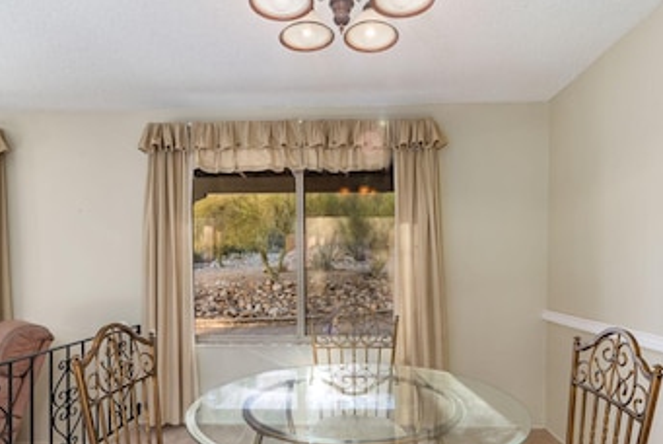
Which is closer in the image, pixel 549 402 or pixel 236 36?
pixel 236 36

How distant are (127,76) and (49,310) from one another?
187cm

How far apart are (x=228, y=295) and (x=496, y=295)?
2.04 m

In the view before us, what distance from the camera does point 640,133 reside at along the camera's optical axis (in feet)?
7.83

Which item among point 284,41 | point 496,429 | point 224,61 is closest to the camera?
point 496,429

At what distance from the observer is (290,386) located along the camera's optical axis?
2092 millimetres

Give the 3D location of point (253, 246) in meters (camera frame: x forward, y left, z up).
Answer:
(3.65, 0.59, -0.22)

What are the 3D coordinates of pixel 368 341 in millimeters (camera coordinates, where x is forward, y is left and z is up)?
(2846, -232, -759)

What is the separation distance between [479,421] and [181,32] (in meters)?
2.34

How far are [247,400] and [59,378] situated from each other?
2.37m

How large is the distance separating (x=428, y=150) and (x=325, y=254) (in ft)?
3.49

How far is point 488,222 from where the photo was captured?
3496 millimetres

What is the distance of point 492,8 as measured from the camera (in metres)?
2.37

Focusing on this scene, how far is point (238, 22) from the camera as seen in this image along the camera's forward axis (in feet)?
8.22

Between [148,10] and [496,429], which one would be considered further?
[148,10]

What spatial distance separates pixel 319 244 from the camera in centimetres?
363

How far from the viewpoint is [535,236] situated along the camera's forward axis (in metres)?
3.46

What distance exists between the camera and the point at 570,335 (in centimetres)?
298

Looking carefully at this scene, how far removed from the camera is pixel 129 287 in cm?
362

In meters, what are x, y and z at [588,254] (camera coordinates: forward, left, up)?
(2.82, -1.56, -0.21)

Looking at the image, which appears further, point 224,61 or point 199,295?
point 199,295

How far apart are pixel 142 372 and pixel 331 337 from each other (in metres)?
1.34

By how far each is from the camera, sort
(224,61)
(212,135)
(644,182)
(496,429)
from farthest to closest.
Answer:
(212,135), (224,61), (644,182), (496,429)
